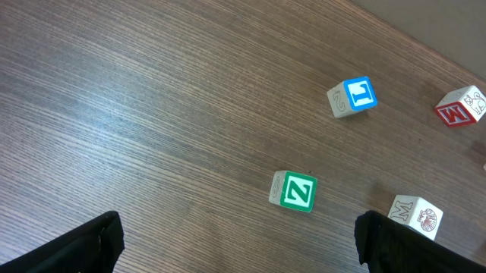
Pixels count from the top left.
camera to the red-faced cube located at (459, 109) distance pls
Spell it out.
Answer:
Twenty-seven centimetres.
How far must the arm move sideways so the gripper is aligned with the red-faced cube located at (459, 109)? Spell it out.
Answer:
Right: twenty-four centimetres.
